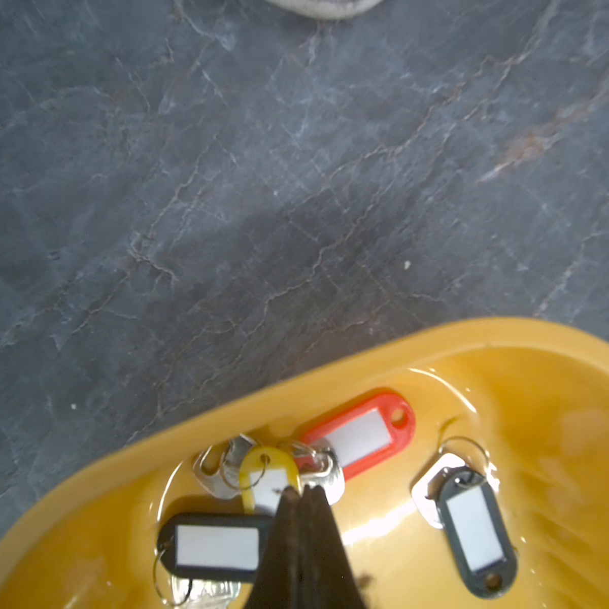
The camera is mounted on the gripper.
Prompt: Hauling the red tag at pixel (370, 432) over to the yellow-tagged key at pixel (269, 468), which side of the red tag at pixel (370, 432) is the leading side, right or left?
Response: left

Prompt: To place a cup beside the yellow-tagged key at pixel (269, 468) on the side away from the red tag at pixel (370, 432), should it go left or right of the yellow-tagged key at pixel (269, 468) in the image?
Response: left

